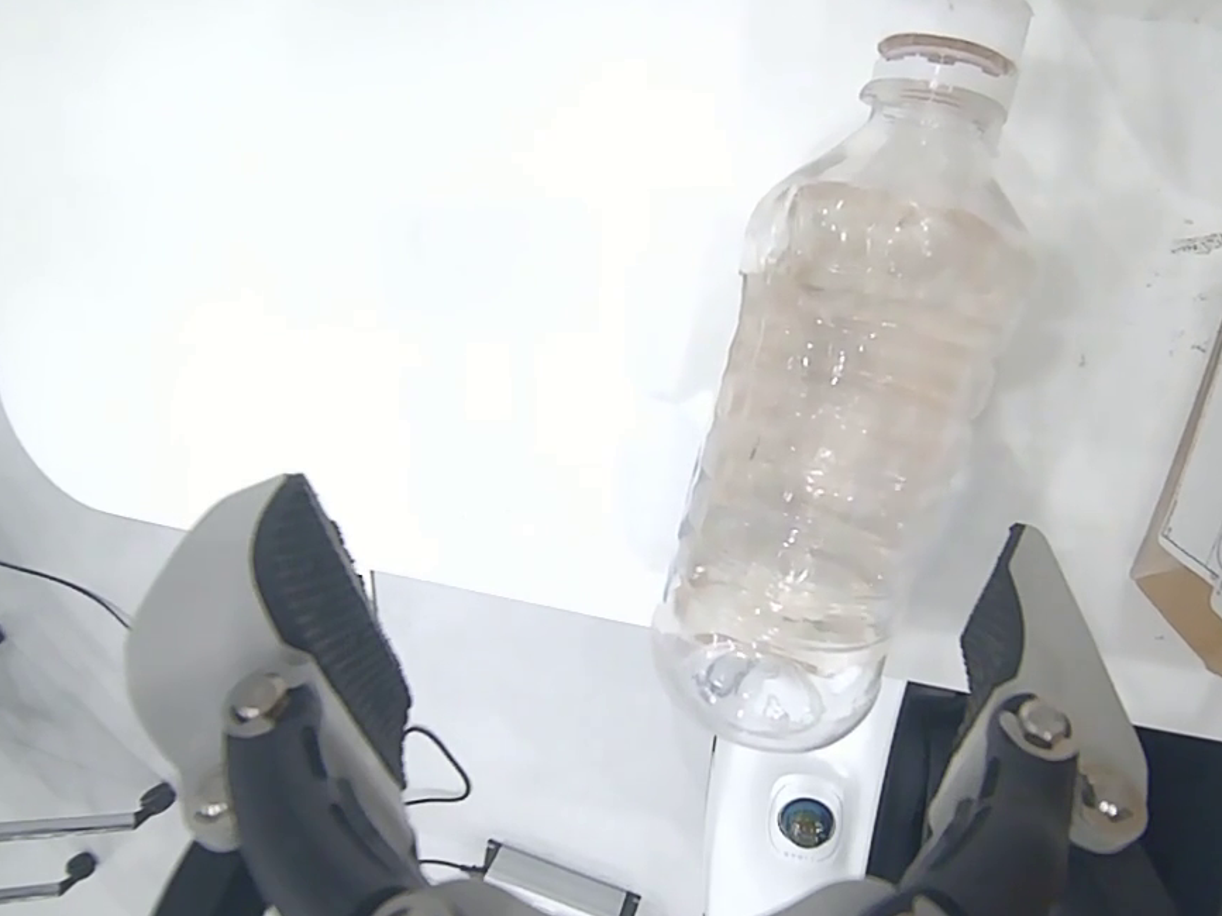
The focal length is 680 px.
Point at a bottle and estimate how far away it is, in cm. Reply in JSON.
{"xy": [847, 409], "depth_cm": 15.0}
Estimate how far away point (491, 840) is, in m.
1.186
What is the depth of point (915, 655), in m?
0.230
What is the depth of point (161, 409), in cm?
26.0
